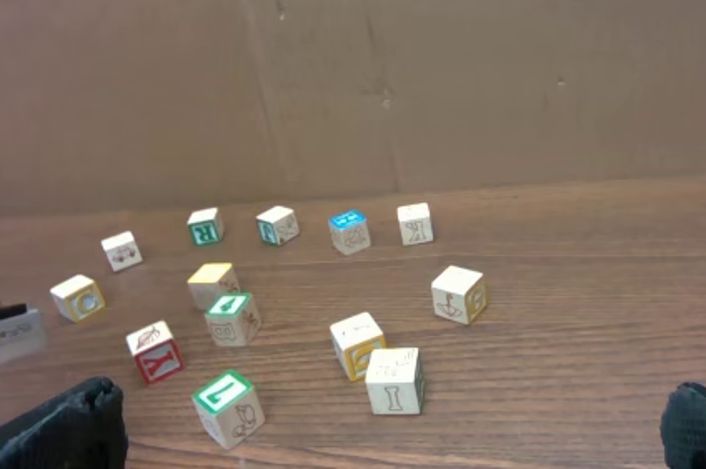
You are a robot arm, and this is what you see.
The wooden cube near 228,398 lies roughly 27.4 cm from the fingertips.
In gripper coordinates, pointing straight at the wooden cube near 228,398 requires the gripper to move down.
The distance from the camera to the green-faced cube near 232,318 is 41.7 cm.
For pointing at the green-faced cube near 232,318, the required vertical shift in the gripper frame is down.
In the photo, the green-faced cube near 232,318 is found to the left of the gripper.
